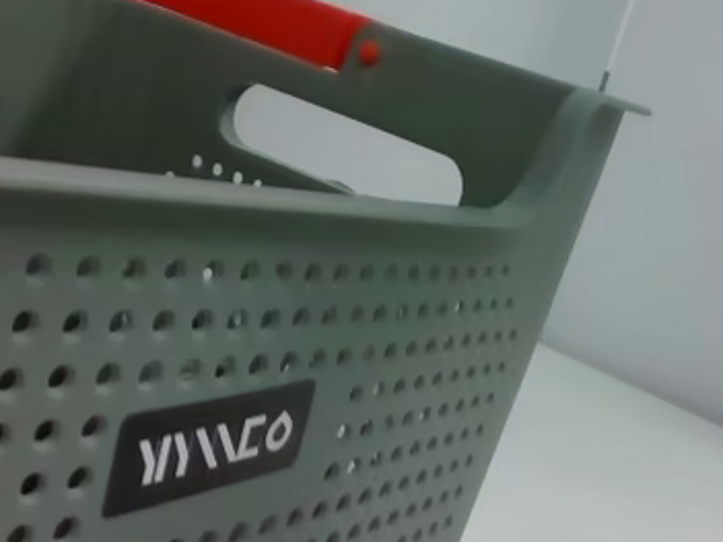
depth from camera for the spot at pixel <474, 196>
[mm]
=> 430 mm
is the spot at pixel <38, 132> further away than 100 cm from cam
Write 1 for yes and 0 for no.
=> 0
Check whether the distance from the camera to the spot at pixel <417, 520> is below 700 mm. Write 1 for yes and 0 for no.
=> 1
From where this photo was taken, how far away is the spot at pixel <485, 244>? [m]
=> 0.324 m
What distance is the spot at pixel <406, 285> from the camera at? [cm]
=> 29.8 cm
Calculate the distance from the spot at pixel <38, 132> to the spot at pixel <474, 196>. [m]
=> 0.190 m
